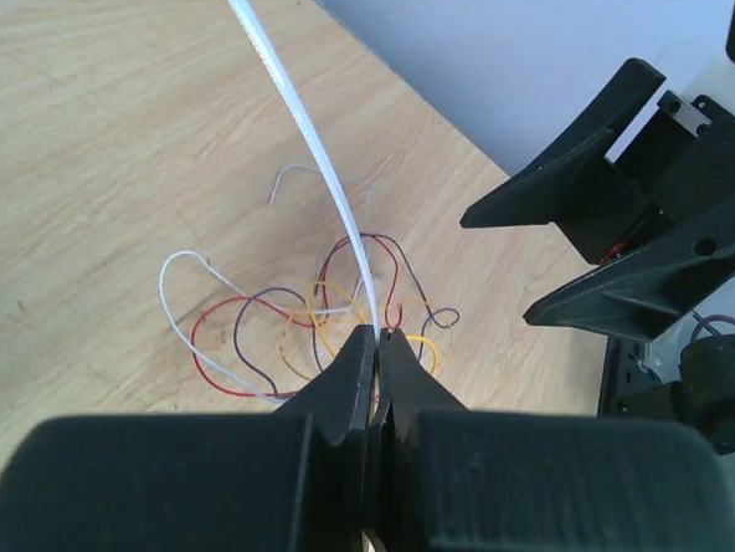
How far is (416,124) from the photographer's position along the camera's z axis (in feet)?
1.98

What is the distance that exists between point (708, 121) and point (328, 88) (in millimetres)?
402

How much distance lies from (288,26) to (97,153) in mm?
309

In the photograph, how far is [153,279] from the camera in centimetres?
33.5

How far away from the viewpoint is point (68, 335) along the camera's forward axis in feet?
0.95

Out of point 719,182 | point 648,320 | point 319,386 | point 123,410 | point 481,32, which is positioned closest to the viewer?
point 319,386

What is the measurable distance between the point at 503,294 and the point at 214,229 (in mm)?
306

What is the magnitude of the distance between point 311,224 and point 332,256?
35mm

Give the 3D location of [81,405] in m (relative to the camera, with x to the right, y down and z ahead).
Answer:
(-0.162, 0.074, 0.275)

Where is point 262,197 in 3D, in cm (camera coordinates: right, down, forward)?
(-9.0, -6.8, 42.2)

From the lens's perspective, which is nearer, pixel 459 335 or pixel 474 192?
pixel 459 335

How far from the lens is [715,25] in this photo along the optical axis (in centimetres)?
52.8

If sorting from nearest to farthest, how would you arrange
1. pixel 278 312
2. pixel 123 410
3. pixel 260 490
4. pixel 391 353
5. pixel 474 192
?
1. pixel 260 490
2. pixel 391 353
3. pixel 123 410
4. pixel 278 312
5. pixel 474 192

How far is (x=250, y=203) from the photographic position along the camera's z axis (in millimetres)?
411

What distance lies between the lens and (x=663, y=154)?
258 millimetres

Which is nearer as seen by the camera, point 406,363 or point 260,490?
point 260,490

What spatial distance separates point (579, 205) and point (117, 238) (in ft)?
1.00

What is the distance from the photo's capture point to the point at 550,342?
0.52m

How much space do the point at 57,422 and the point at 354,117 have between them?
54.6cm

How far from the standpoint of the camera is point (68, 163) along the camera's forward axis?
34.6cm

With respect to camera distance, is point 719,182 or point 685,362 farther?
point 685,362

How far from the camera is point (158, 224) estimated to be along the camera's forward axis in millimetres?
358

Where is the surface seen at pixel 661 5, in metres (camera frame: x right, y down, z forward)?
(0.329, -0.303, 0.539)
